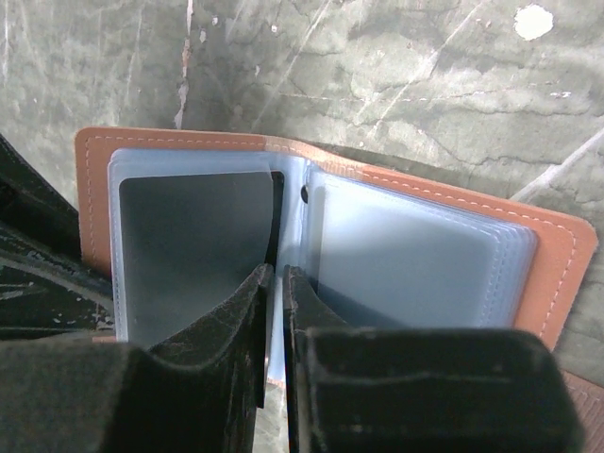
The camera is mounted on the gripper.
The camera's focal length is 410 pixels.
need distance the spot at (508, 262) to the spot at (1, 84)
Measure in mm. 350 millimetres
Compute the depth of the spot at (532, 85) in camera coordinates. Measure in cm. 9.4 centimetres
